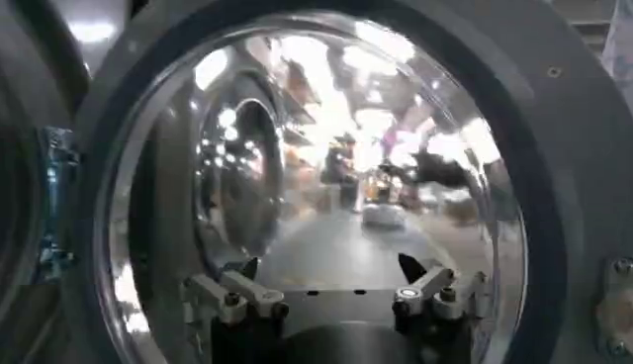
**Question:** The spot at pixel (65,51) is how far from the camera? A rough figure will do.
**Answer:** 0.36 m

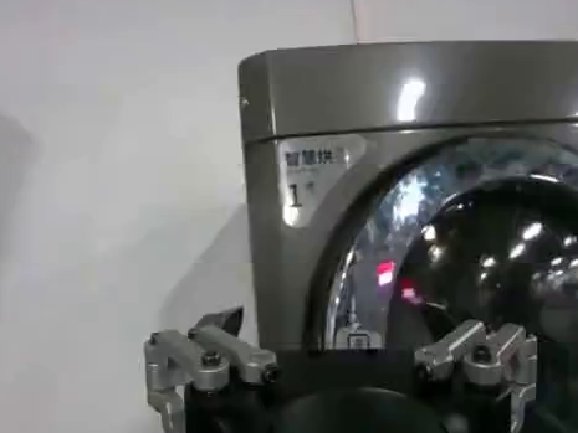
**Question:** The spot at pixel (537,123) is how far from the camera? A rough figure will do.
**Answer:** 0.60 m

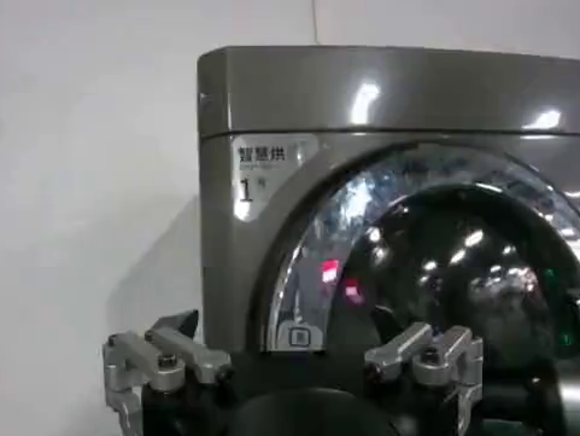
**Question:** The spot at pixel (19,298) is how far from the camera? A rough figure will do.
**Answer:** 1.16 m

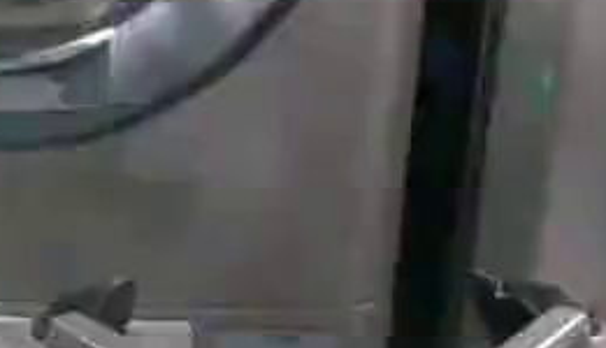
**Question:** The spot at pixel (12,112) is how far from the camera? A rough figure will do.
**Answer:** 0.60 m

